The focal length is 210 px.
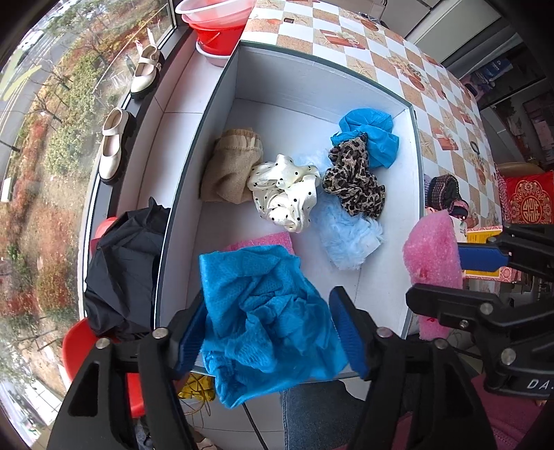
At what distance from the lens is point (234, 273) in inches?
3.43

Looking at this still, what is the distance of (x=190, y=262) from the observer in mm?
210

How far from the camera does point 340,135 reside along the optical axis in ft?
0.678

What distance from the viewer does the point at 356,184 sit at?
191mm

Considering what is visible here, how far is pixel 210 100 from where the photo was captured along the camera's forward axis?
13.1 cm

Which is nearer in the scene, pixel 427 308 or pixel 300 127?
pixel 427 308

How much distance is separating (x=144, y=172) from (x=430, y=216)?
898 mm

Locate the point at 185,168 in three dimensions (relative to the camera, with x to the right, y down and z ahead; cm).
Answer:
(-5.6, -4.4, 12.6)

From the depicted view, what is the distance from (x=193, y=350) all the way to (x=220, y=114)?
0.194m

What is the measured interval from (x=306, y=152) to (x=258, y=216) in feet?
0.328

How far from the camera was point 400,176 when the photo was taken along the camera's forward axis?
0.193 metres

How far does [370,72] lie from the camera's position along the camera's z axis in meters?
0.280

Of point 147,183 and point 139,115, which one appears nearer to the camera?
point 139,115

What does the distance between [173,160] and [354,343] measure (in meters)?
0.867

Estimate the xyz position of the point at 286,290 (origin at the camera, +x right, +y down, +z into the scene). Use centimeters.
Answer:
(0.7, 2.5, 9.5)

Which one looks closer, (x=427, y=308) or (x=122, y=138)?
(x=427, y=308)

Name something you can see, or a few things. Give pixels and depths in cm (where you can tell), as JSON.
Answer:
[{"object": "beige sock", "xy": [228, 170], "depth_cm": 17.3}, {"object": "dotted cream scrunchie", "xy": [284, 193], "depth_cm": 17.0}, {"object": "leopard scrunchie", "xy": [353, 180], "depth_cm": 19.2}, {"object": "red stool", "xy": [80, 350]}, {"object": "black cloth", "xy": [125, 262], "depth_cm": 34.3}, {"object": "crumpled blue mesh cloth", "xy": [260, 305]}]

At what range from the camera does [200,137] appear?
0.136 m
